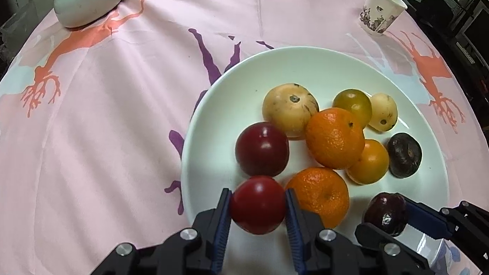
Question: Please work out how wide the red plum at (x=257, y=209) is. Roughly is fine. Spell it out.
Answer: twenty-nine millimetres

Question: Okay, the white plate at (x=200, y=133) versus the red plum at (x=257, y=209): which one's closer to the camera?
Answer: the red plum

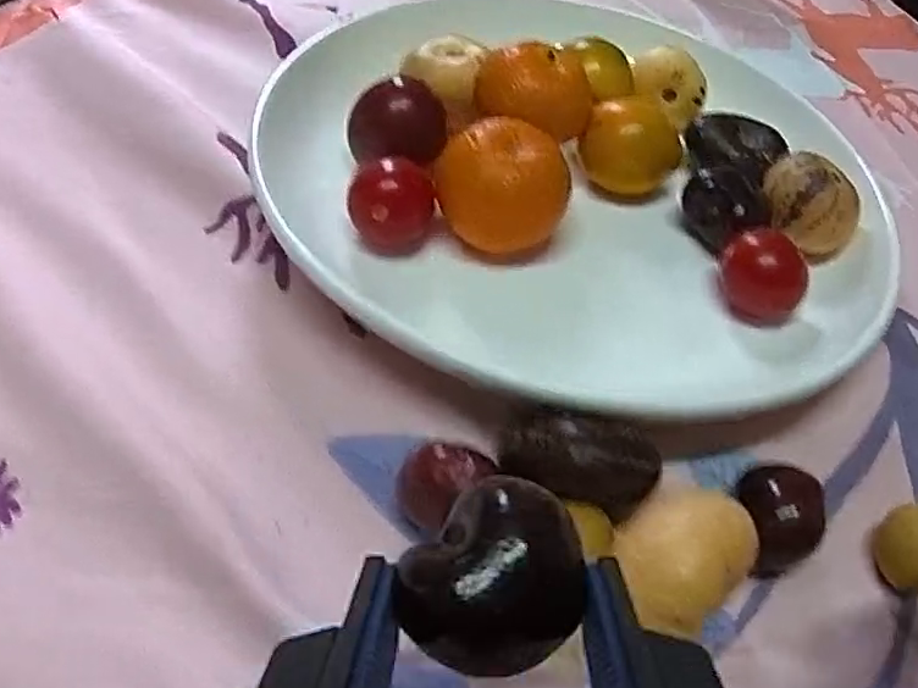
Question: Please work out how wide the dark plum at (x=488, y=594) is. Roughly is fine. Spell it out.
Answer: thirty-four millimetres

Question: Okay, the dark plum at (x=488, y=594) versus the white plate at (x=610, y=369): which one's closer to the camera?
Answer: the dark plum

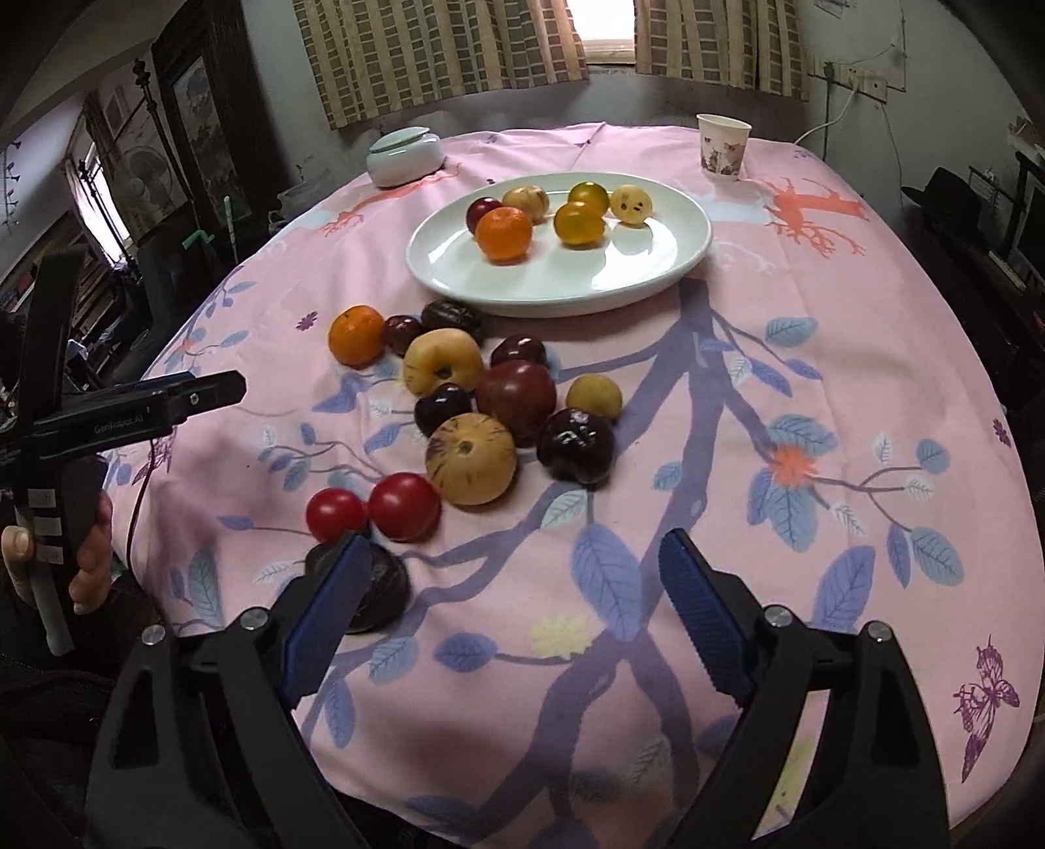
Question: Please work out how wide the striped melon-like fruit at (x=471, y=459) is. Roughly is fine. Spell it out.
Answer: forty-one millimetres

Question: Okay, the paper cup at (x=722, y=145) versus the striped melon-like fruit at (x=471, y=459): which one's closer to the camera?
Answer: the striped melon-like fruit

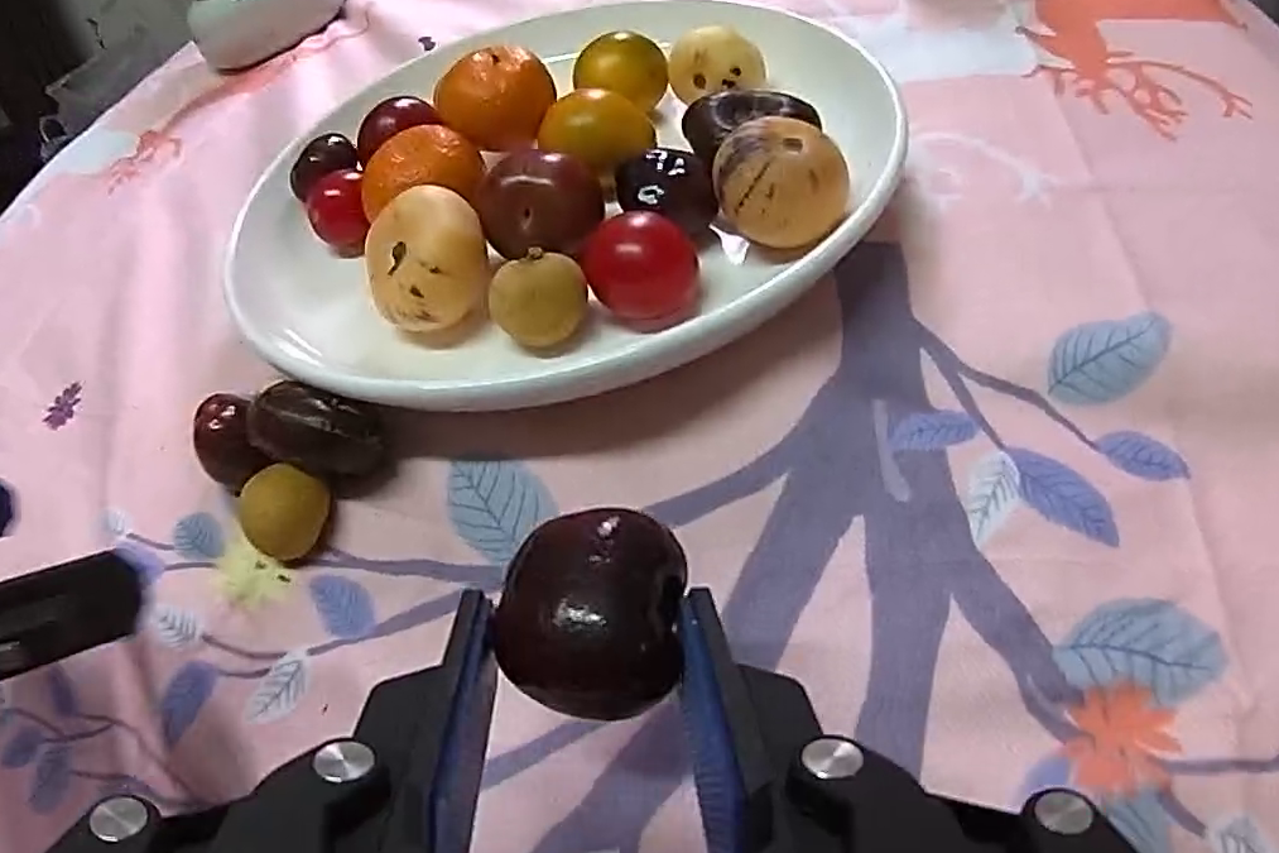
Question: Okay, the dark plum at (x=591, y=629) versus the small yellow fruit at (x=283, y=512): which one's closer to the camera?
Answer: the dark plum

